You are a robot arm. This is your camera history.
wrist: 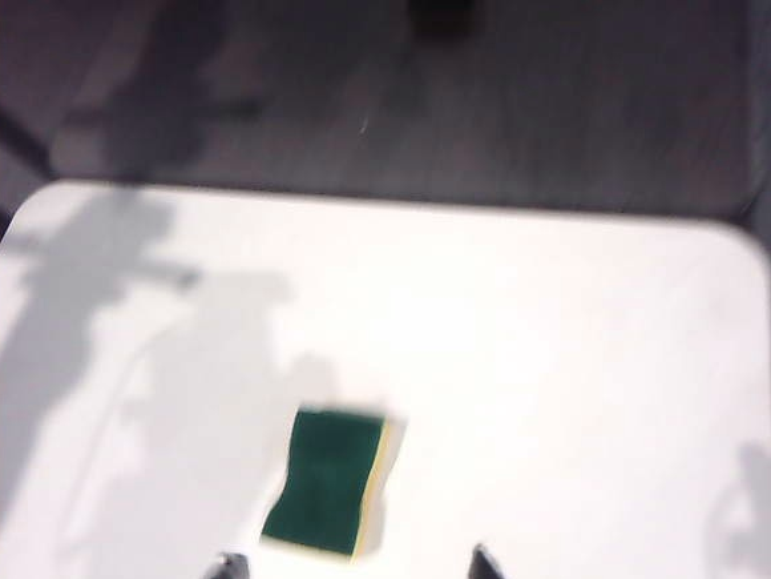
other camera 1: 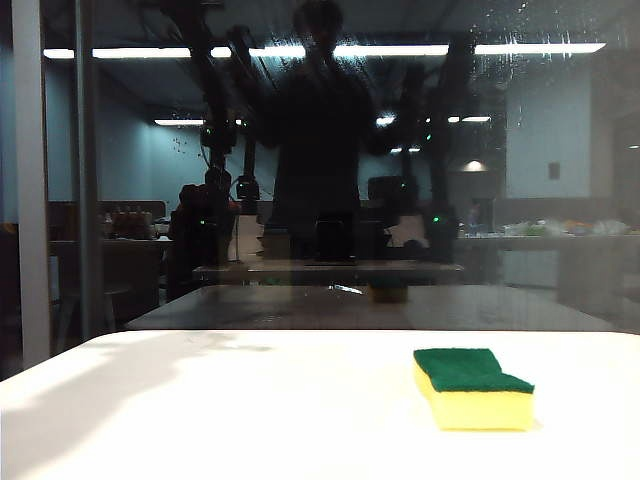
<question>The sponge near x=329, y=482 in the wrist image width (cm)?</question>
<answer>Probably around 7.4 cm.</answer>
